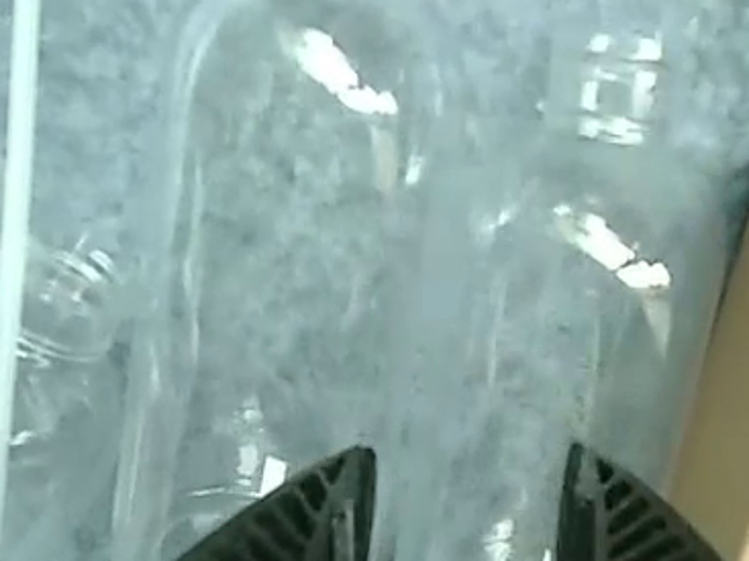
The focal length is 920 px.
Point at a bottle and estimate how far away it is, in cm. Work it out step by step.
Pixel: (574, 260)
Edges: (405, 362), (677, 433)
Size in pixels = √((677 - 405)² + (433 - 362)²) = 281 px
Physical size ≈ 5.1 cm
Distance from the camera = focal length × physical size / size in pixels = 920 × 5.1 / 281 = 16.7 cm
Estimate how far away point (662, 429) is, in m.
0.17
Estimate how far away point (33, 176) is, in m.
0.15
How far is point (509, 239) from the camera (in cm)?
15.5
